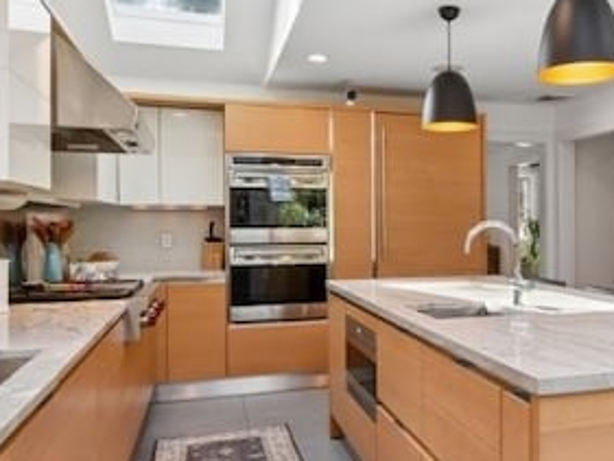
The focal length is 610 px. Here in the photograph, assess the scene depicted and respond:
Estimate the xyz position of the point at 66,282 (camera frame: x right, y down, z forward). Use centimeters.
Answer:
(-131, 30, 387)

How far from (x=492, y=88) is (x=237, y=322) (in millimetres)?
2776

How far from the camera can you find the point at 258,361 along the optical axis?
4.60 m

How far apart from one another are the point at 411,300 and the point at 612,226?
4110 millimetres

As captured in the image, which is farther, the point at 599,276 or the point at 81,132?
the point at 599,276

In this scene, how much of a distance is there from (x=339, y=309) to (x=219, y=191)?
2.13m

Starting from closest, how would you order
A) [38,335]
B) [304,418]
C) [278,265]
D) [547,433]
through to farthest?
[547,433]
[38,335]
[304,418]
[278,265]

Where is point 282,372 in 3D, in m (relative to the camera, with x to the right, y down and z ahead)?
(-0.13, 1.05, 4.63)

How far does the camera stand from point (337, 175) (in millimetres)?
4685

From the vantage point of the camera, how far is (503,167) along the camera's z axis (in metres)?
7.45

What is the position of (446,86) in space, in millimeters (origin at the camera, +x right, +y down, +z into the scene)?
(712, -720, 2991)

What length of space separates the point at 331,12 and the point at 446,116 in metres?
0.87

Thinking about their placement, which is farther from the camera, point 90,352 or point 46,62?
point 46,62

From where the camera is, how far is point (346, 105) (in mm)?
4749

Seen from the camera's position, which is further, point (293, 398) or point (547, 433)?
point (293, 398)

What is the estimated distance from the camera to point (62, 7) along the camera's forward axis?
435 centimetres

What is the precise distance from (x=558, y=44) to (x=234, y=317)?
10.7 ft

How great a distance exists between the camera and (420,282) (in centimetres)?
328

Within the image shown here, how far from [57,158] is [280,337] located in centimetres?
185

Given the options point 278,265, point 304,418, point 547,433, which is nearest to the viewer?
point 547,433

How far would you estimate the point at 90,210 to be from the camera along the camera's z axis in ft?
16.7

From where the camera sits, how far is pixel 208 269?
5.11m

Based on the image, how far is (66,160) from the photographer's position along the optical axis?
164 inches
